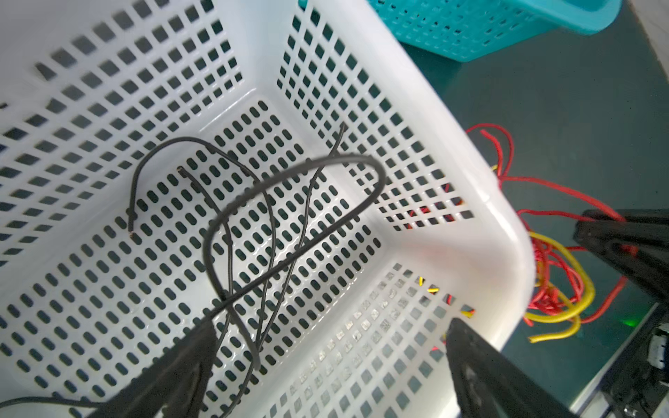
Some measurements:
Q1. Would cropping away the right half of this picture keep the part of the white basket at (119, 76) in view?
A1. Yes

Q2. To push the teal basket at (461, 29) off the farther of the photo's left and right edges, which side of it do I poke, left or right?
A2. Right

